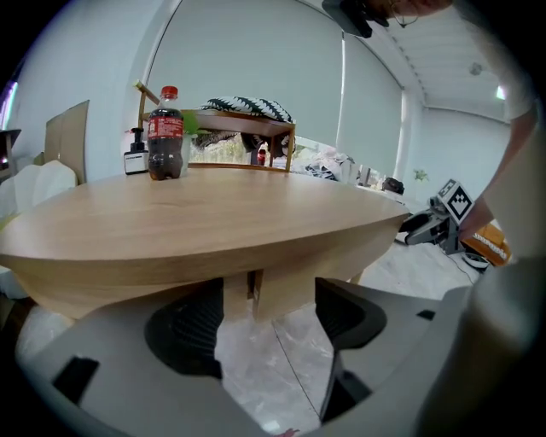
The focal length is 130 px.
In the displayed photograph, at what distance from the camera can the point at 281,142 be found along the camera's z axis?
0.667 m

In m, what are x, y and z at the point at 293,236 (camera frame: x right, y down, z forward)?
(0.011, 0.009, 0.067)

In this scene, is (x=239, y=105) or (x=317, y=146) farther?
(x=317, y=146)

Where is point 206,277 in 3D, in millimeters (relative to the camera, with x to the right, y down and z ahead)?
(-36, 32, 61)

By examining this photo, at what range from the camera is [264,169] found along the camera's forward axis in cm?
54.7

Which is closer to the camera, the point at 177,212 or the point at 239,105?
the point at 177,212

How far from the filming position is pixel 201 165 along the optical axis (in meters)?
0.450

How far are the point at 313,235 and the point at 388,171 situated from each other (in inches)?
107.34

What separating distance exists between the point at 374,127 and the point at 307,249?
2.154 meters

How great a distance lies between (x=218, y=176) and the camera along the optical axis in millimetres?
245

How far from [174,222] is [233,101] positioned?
21.35 inches

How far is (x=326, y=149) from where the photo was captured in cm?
116.3

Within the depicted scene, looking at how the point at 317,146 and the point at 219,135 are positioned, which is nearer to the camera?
the point at 219,135

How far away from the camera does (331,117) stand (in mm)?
1018

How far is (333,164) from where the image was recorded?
42.17 inches

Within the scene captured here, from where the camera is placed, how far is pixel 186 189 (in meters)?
0.126

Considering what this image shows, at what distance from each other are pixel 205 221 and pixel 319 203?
0.114 metres

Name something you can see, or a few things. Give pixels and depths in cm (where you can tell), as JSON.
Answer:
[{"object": "plastic cola bottle", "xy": [165, 133], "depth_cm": 14.2}, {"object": "flat wooden leg", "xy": [256, 294]}]
